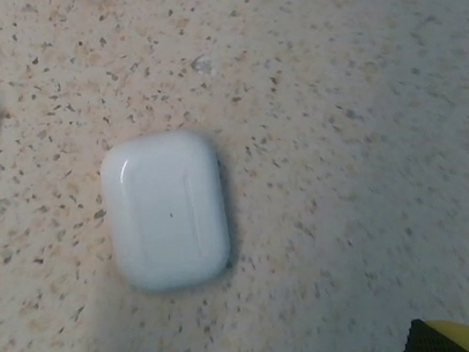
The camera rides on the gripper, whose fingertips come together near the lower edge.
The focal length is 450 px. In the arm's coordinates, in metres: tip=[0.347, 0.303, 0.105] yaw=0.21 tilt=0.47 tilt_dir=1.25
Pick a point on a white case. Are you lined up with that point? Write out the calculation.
White case: at (164, 209)
Going straight down, the gripper lands at: (132, 260)
Error right in the picture ≈ 0.012 m
Error up in the picture ≈ 0.018 m
Picture right, in the arm's axes = (cos(yaw), sin(yaw)) = (cos(0.21), sin(0.21)) = (0.978, 0.208)
Picture up, in the arm's axes = (-sin(yaw), cos(yaw)) = (-0.208, 0.978)
Move = error right · picture right + error up · picture up = 0.012 · (0.978, 0.208) + 0.018 · (-0.208, 0.978) = (0.008, 0.020) m
New position = tip + move = (0.347, 0.303) + (0.008, 0.020) = (0.355, 0.323) m
Length of the move = √(0.008² + 0.020²) = 0.022 m
Lined up (within 0.02 m)? 0.022 ≥ 0.02, so no
